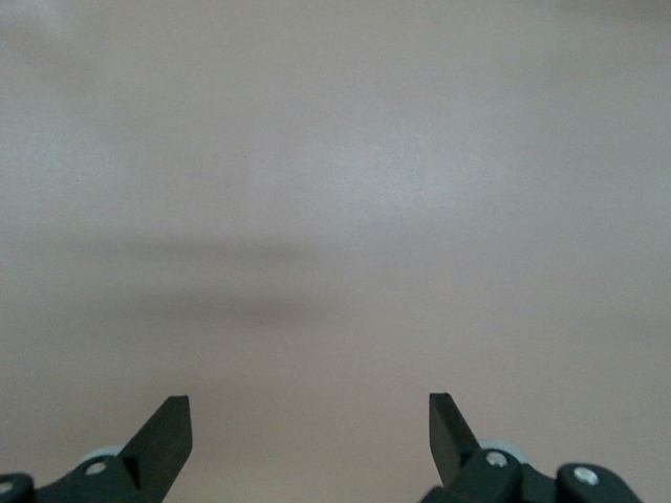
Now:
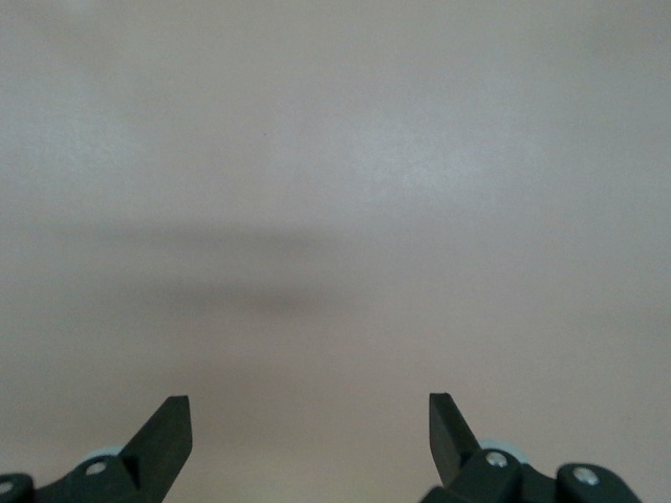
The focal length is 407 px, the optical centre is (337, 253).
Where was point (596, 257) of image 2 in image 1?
[564, 273]
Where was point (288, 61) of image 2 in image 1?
[268, 86]
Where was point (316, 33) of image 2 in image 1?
[294, 60]
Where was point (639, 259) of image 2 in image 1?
[603, 275]
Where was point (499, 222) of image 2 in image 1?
[472, 241]
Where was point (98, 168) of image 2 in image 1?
[77, 189]
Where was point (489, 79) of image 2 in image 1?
[460, 105]
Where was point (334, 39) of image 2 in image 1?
[313, 66]
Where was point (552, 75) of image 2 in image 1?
[518, 103]
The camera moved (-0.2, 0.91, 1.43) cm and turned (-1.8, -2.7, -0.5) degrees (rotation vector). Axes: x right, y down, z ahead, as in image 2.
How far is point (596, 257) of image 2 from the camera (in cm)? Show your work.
Same point in image 1: (564, 273)
Lens distortion: small
Without the rotation = (564, 273) rotated by (1.8, 2.7, 0.5) degrees = (589, 263)
Disparity in x = 589 - 596 = -7 px, too small to triangulate
Depth by eye ≈ 59.1 cm
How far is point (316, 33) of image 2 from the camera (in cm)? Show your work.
Same point in image 1: (294, 60)
Lens distortion: small
Without the rotation = (294, 60) rotated by (1.8, 2.7, 0.5) degrees = (315, 45)
Disparity in y = 45 - 33 = 12 px
Pixels from centre = 45 - 253 = -208 px
Depth = (focal length · move down - pixels from centre · move ahead) / disparity = (407 · 0.91 - (-208) · 1.43) / 12 = (370.37 - (-297.44)) / 12 = 667.81 / 12 = 55.7 cm
